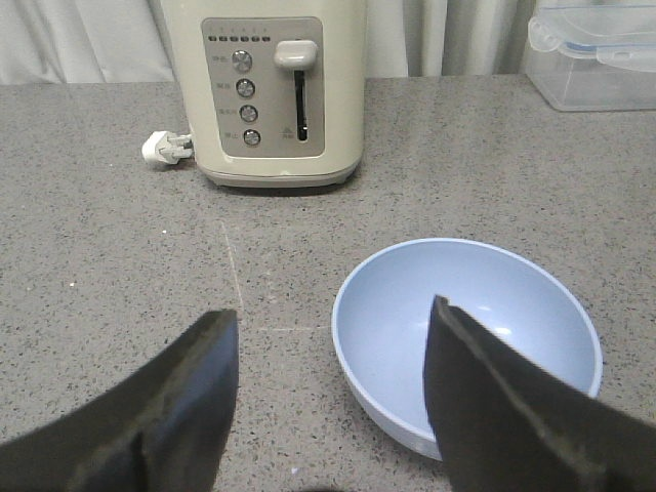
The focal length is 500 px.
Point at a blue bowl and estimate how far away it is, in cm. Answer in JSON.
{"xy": [381, 312], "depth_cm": 30.7}
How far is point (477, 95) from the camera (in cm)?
58.7
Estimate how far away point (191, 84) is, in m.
0.376
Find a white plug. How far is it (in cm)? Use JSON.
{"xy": [165, 146], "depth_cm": 46.4}
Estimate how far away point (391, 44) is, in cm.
61.0
